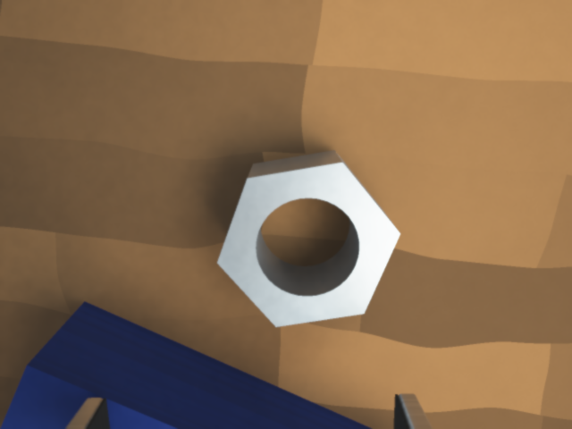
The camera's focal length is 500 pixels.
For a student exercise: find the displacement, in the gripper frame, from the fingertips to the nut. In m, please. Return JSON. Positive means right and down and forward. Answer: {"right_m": 0.017, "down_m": -0.027, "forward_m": 0.023}
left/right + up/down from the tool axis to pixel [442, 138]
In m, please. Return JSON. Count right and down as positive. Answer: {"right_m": 0.049, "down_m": -0.062}
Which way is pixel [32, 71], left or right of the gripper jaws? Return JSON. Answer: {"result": "left"}
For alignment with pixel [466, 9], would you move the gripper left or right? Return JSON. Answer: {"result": "right"}
